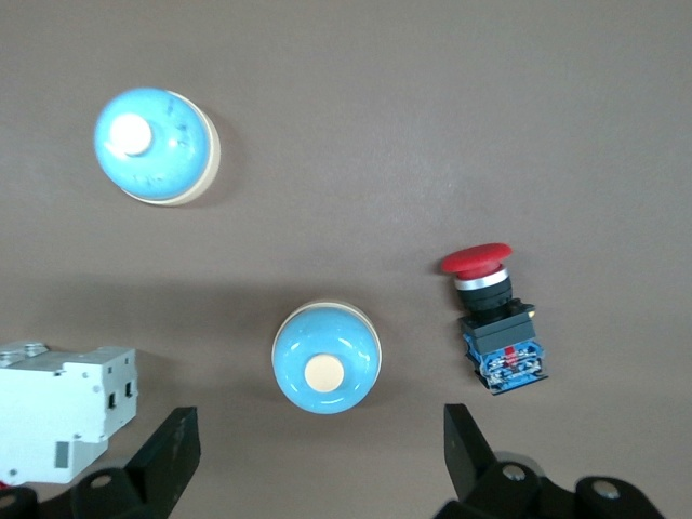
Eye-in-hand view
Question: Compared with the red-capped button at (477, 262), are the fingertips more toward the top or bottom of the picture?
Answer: The fingertips are nearer the bottom of the picture than the red-capped button at (477, 262).

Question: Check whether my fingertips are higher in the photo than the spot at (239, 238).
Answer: No.

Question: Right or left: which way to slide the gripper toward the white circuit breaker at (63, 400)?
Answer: Left, that's it.

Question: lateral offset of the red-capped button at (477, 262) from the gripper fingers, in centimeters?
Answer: 7.9 cm to the right or so.

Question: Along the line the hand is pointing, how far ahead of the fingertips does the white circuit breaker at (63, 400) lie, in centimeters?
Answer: 5.3 cm.

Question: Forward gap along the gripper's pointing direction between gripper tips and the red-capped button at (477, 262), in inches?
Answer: About 2.3 in along the axis.

